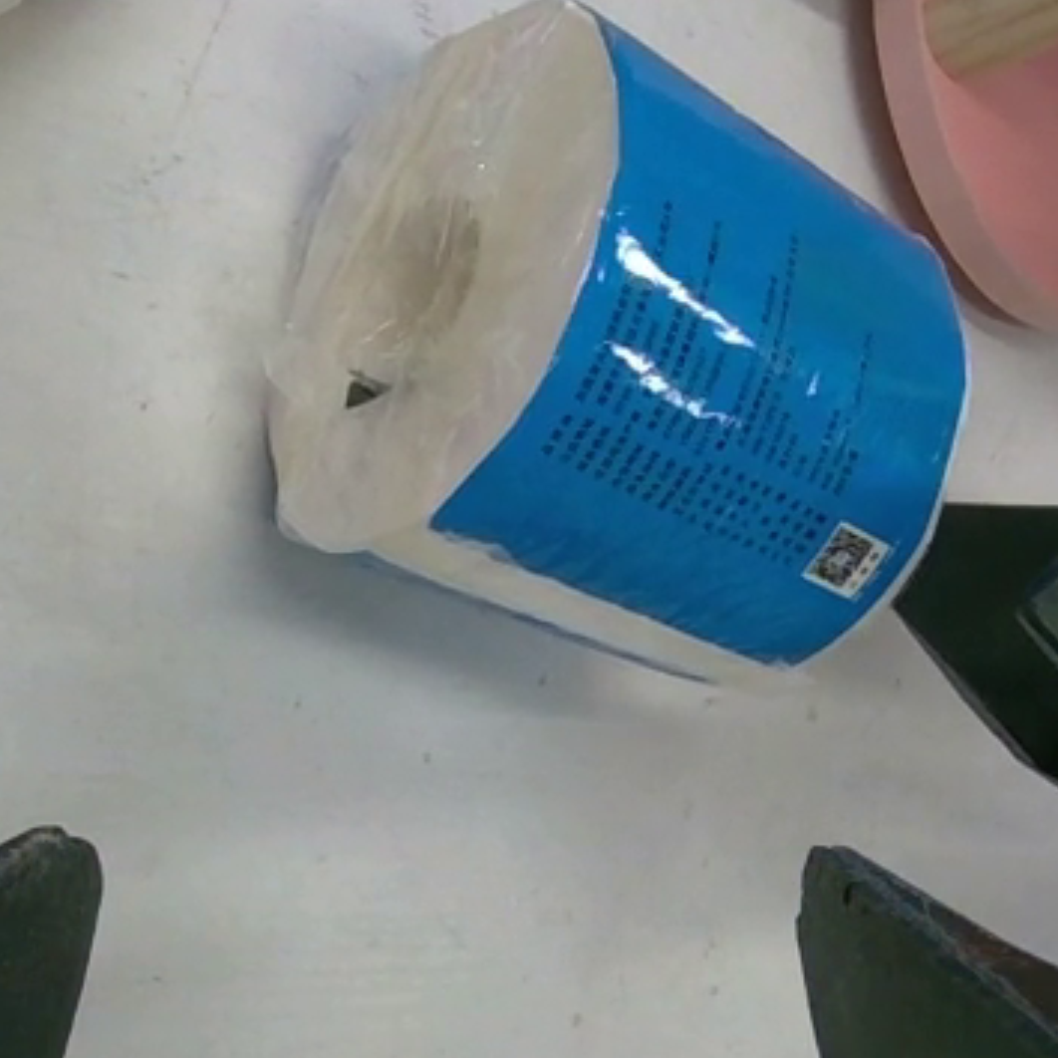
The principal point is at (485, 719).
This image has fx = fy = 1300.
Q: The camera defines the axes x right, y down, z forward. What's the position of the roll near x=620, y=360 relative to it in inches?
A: (0.8, -2.3, 8.2)
